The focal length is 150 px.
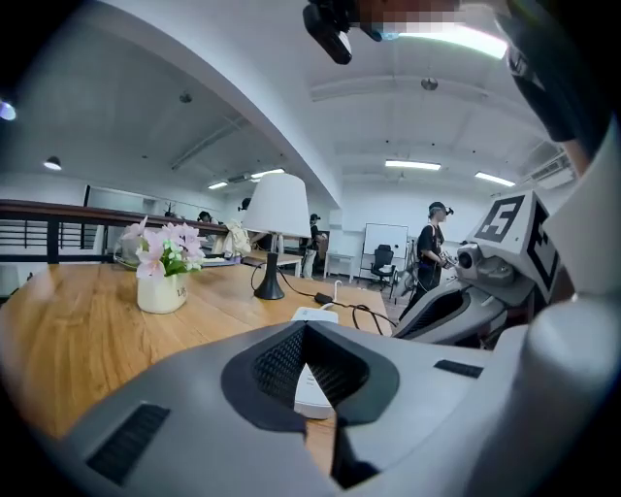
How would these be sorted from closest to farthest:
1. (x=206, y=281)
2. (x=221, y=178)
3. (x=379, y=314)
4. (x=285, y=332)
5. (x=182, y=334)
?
(x=285, y=332) → (x=182, y=334) → (x=379, y=314) → (x=206, y=281) → (x=221, y=178)

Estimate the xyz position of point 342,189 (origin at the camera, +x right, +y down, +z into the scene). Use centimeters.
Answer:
(104.1, -181.5, 425.3)

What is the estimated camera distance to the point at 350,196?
14.135 feet

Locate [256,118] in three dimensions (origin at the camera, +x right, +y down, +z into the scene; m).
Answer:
(-0.512, -1.300, 1.134)

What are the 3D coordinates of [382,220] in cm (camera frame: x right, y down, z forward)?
(216.7, -81.4, 394.5)

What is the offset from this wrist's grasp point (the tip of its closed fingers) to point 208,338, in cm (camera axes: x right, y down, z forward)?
(-17.3, 9.5, 8.3)

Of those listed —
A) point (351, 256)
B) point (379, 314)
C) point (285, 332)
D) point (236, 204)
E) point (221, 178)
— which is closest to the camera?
point (285, 332)

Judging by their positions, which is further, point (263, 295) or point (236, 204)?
point (236, 204)

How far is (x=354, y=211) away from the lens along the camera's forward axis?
427.5 centimetres

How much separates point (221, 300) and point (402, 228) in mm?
4477

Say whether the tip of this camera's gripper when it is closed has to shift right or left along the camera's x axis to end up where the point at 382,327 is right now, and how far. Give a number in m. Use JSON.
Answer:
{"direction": "right", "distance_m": 0.170}

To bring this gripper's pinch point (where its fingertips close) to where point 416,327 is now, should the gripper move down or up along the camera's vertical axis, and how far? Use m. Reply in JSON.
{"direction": "down", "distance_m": 0.028}

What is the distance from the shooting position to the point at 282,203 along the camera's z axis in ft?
1.16

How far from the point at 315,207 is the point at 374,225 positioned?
76.30 inches

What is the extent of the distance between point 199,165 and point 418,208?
6995 millimetres

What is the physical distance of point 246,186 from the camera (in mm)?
5145

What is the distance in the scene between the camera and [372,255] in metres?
4.08

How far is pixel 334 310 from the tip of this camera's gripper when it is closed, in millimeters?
304

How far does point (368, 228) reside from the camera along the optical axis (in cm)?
408.1

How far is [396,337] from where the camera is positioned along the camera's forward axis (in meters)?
0.11

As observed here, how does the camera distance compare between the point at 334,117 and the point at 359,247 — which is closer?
the point at 334,117

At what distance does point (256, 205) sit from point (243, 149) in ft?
13.59

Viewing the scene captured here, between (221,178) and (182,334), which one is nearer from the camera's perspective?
(182,334)

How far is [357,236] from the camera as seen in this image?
4.29 m

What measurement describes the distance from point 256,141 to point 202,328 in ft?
13.18

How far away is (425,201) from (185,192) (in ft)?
26.44

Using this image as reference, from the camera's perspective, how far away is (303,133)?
6.009 ft
